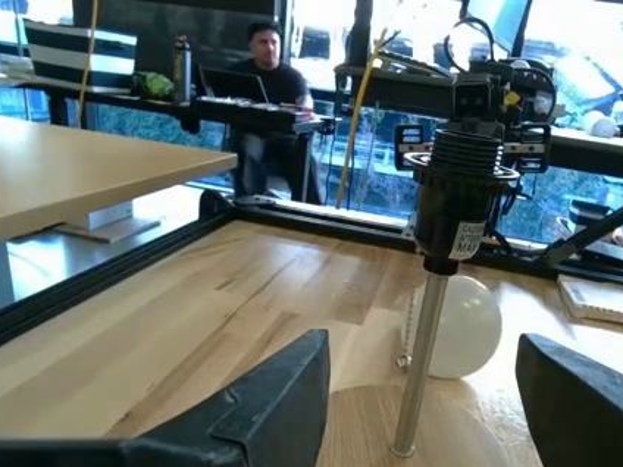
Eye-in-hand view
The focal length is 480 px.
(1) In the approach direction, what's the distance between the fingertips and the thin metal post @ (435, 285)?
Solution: 5.5 in
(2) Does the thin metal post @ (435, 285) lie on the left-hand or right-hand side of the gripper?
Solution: right
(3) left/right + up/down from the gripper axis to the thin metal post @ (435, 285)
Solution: 1.0 in right; 1.6 in down
